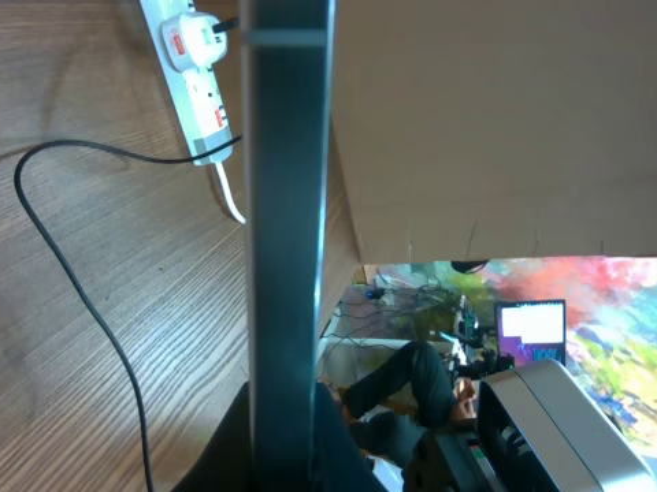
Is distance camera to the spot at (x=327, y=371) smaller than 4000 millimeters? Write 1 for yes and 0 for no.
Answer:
1
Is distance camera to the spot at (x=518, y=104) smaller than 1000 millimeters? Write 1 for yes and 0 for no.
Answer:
1
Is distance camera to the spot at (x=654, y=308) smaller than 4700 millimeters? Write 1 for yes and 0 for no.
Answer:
1
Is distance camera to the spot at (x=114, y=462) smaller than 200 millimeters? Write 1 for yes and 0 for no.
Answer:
0
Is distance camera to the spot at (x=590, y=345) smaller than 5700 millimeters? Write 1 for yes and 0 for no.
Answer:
1
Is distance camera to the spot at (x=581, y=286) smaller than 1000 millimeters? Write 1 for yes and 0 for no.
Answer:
0
